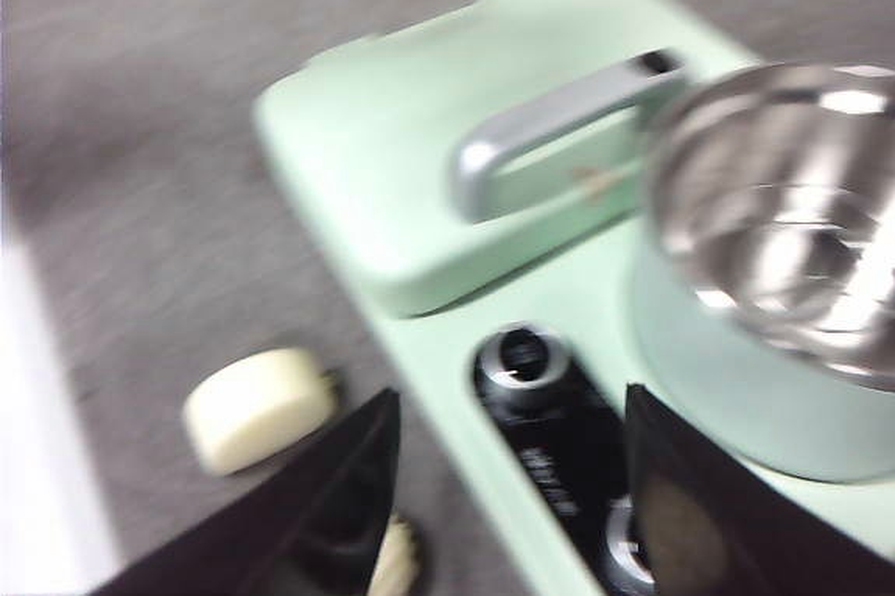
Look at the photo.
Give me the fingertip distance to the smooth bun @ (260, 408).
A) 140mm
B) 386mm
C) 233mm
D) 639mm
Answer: C
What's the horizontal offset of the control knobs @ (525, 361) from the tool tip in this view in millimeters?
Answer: 5mm to the right
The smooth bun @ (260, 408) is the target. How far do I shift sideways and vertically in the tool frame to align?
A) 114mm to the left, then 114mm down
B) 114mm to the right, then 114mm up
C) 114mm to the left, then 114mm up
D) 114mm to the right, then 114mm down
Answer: A
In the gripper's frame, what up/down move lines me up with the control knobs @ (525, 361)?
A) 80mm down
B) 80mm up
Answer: A
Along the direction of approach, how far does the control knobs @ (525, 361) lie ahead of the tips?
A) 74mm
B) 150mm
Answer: B
